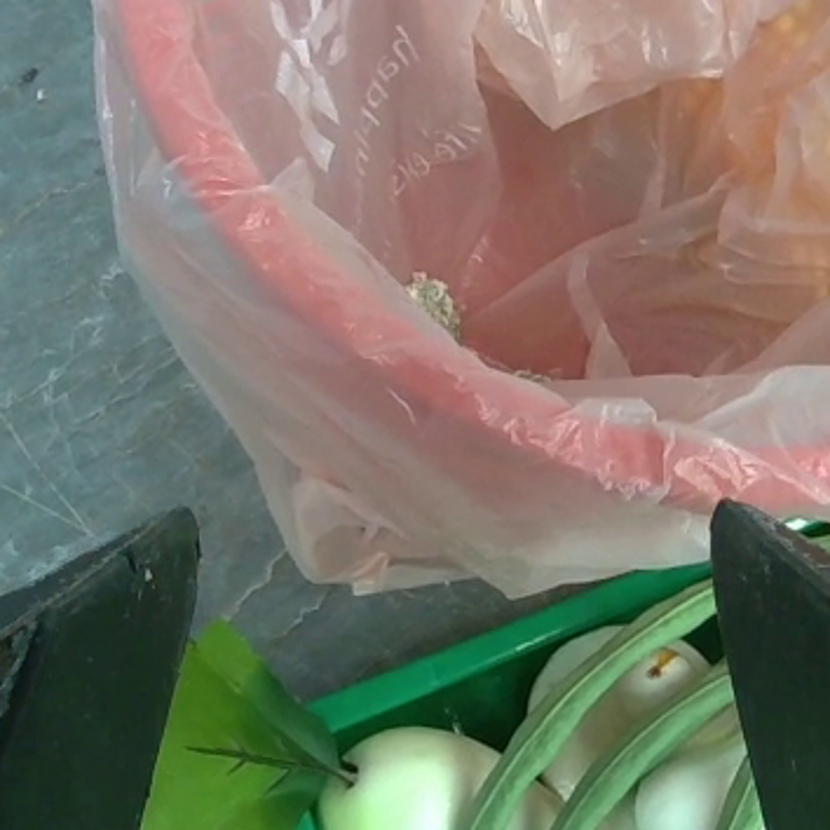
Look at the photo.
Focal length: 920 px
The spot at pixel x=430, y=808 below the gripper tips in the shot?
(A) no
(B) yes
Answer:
B
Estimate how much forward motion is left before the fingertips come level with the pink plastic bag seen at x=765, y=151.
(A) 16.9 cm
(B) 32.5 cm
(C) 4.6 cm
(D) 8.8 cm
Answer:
A
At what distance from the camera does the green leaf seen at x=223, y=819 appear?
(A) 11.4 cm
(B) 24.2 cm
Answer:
B
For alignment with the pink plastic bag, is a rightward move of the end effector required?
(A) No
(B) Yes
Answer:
B
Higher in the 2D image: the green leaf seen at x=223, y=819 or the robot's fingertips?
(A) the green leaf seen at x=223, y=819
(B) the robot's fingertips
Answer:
B
